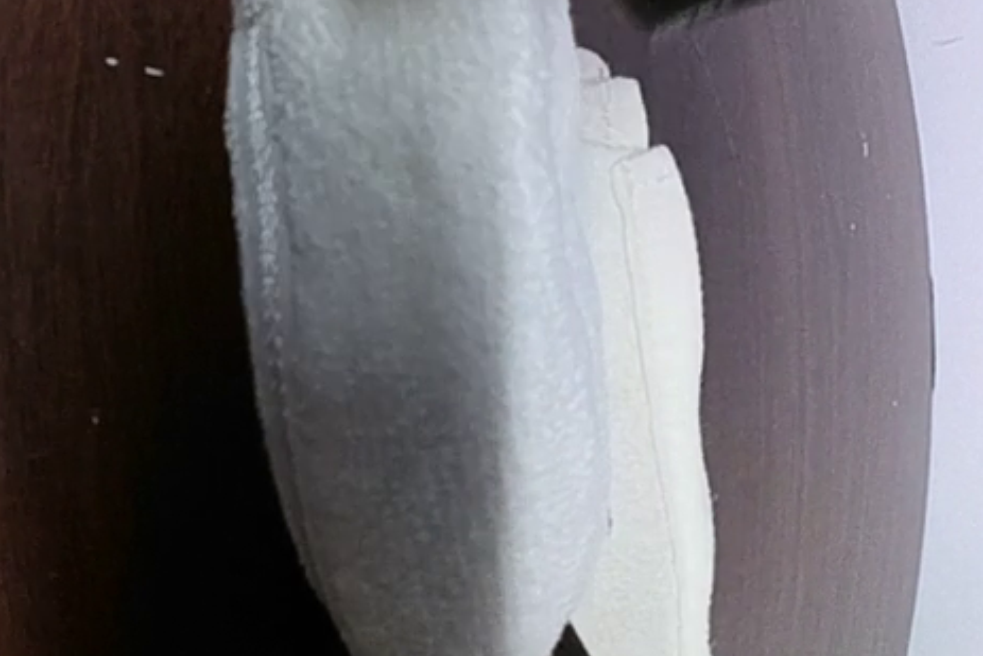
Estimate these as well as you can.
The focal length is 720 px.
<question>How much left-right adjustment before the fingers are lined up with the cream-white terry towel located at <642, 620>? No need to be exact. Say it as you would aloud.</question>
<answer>Four centimetres to the right</answer>
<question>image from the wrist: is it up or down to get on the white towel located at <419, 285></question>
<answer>Up</answer>
